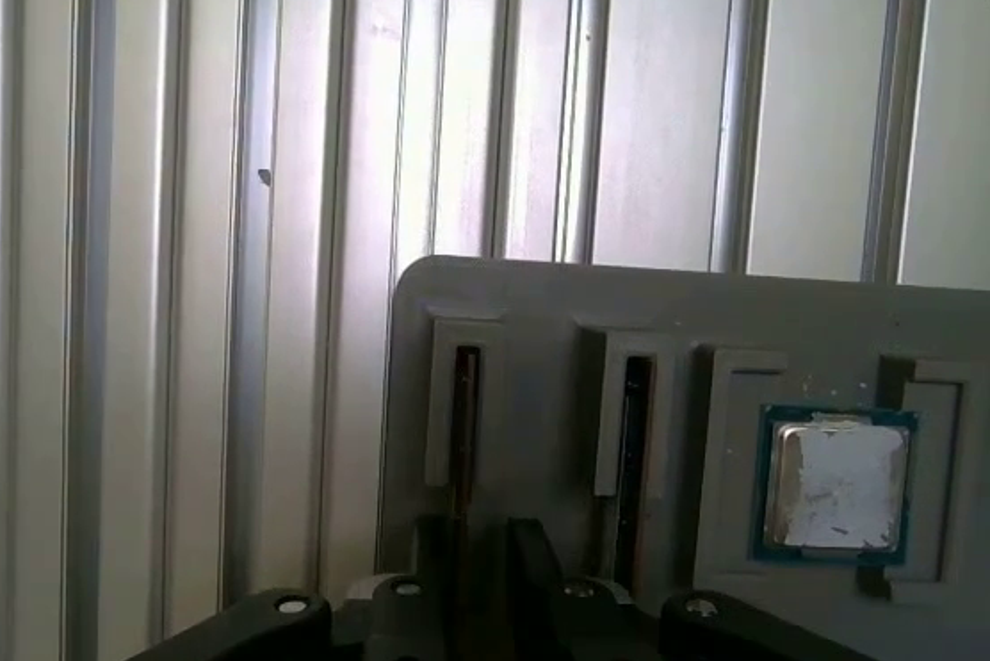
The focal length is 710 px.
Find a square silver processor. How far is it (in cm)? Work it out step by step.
Position in the image: (839, 469)
Endpoints: (770, 478), (904, 491)
Size in the image = sqrt((904 - 770)^2 + (491 - 478)^2) = 135 px
Real size: about 3.1 cm
Distance from the camera = focal length * real size / size in the image = 710 * 3.1 / 135 = 16.3 cm
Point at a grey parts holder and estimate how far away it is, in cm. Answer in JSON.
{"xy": [593, 401], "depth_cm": 16.0}
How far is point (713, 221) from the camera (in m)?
0.174
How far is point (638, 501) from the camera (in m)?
0.159
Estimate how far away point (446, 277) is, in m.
0.166
